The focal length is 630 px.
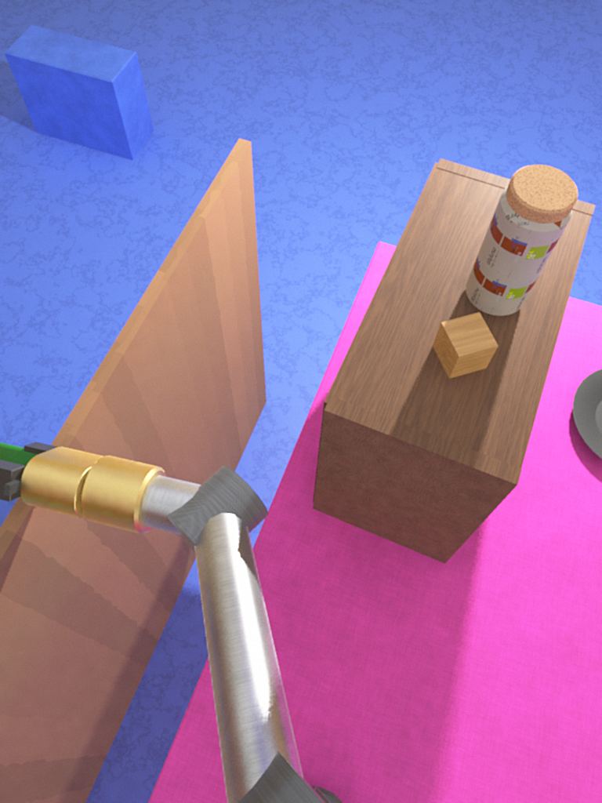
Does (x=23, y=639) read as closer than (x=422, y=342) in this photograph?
No

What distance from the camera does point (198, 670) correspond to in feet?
4.668

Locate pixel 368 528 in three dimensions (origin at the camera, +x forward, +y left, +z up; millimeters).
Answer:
(806, -87, -162)

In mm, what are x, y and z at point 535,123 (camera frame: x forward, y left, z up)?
(2318, -866, 1025)

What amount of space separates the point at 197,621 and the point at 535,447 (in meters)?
0.937

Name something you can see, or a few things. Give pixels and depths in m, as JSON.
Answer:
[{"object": "block", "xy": [464, 345], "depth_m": 0.571}]

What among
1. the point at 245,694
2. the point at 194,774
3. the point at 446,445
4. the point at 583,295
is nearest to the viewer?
the point at 245,694

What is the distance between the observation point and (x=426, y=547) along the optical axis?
780 mm

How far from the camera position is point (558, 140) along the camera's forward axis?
7.468ft

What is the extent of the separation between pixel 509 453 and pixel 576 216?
1.023ft

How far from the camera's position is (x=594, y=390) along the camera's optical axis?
91.3 centimetres

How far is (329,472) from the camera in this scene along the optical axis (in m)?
0.702

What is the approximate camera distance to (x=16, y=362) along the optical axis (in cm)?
179.2

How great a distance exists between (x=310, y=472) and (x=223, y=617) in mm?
366

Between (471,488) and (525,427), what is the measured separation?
7.6 cm

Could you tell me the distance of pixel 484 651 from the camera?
75.3cm

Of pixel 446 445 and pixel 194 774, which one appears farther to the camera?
pixel 194 774

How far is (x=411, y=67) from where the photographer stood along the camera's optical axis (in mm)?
2456
